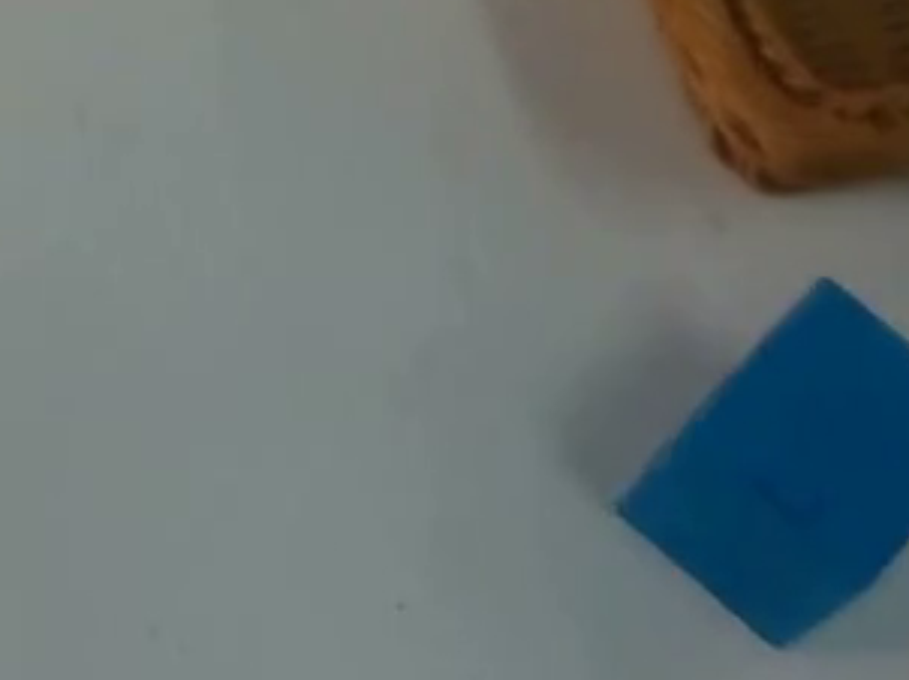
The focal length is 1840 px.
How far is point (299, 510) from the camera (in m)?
0.40
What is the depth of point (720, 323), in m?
0.43
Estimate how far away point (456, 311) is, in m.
0.42
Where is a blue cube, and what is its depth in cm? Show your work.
Position in the image: (817, 458)
Edge pixels: (721, 389), (904, 546)
Size in pixels = √((904 - 721)² + (546 - 389)²) = 241 px
Physical size ≈ 4.7 cm
Depth = focal length × physical size / size in pixels = 1840 × 4.7 / 241 = 35.9 cm
